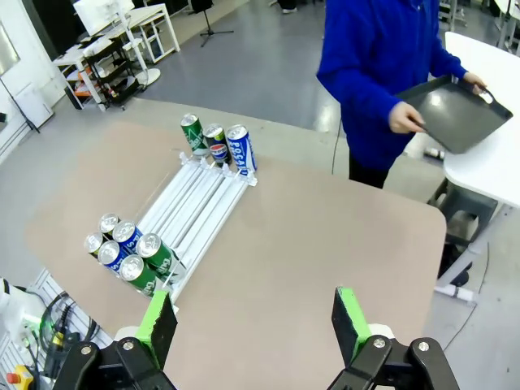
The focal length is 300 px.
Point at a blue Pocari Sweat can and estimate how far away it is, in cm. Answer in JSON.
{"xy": [237, 134], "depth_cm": 67.5}
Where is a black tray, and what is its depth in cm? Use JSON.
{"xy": [459, 118], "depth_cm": 68.0}
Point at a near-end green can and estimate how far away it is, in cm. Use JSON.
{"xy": [134, 271], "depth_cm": 48.9}
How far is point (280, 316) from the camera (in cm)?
54.7
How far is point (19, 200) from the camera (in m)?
2.298
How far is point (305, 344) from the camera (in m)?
0.507
